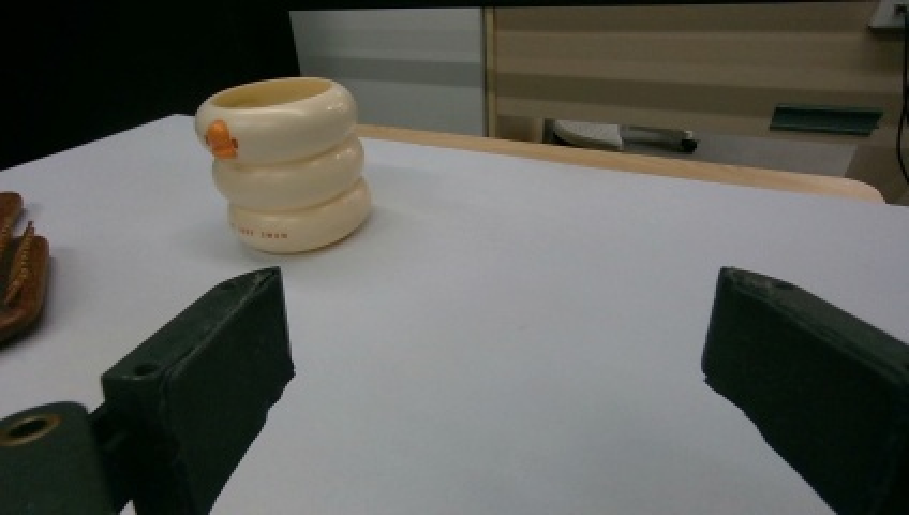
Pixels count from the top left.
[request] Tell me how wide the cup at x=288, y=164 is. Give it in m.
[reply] 0.096 metres
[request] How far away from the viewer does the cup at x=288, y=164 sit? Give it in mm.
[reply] 288 millimetres
